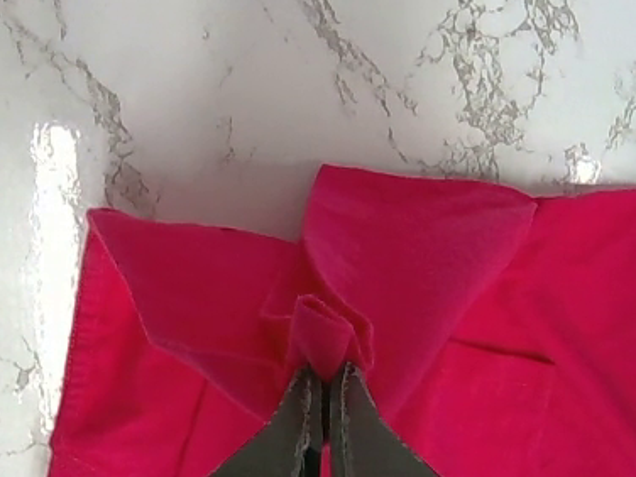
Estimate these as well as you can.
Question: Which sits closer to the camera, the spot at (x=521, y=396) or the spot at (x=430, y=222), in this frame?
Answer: the spot at (x=430, y=222)

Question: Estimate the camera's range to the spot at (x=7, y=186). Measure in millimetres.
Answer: 264 millimeters

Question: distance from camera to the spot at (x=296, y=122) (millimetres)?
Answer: 284 millimeters

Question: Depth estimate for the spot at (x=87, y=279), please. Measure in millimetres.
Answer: 277 millimeters

